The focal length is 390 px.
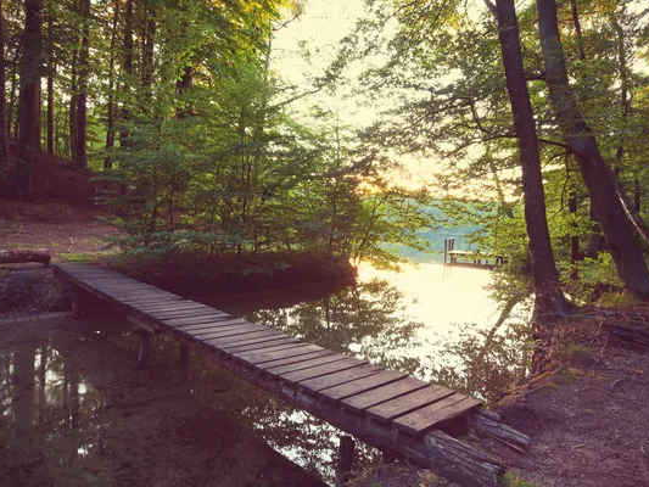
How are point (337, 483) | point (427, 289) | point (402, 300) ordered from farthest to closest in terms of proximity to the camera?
point (427, 289)
point (402, 300)
point (337, 483)

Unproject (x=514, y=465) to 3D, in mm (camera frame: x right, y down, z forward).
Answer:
(1296, 1516, 2631)

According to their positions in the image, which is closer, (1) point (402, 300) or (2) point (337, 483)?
(2) point (337, 483)

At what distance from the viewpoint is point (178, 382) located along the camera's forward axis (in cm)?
546

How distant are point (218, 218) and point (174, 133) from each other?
228 cm

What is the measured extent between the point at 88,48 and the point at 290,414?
15847 mm

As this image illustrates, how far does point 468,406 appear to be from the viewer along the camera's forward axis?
3.10m

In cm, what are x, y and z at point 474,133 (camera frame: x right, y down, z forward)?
(296, -218, 763)

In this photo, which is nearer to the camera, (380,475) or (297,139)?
(380,475)

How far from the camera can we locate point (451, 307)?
36.1ft

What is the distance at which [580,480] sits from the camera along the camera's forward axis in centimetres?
249

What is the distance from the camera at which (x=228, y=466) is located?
3.57 meters

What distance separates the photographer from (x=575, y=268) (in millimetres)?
9550

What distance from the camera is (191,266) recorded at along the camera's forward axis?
32.5ft

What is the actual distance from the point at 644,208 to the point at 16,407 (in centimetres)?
1830

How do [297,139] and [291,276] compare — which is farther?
[291,276]

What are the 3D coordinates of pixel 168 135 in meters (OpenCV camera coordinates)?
(-3.71, -2.57, 9.22)

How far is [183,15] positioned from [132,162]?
8102 millimetres

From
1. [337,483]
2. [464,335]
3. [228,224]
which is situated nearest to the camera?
[337,483]

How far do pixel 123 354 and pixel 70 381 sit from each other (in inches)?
46.8

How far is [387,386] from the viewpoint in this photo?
11.5 ft

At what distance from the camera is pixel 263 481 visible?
3395 mm

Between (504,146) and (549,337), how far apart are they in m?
4.86
